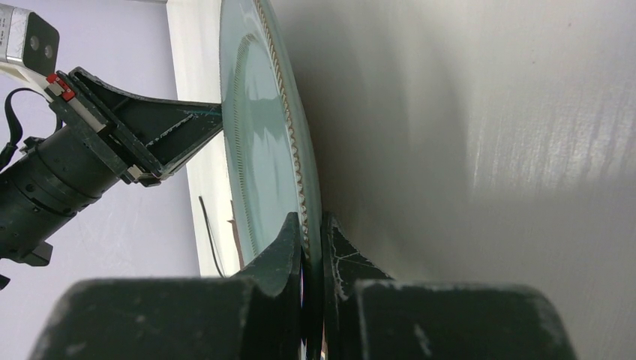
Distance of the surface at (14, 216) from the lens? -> Approximately 23.3 centimeters
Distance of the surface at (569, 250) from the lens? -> Approximately 7.5 centimeters
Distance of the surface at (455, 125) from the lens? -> Approximately 9.6 centimeters
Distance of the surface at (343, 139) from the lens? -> Approximately 15.3 centimeters
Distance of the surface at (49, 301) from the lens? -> Approximately 62.7 centimeters
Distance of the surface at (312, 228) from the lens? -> Approximately 10.2 centimeters
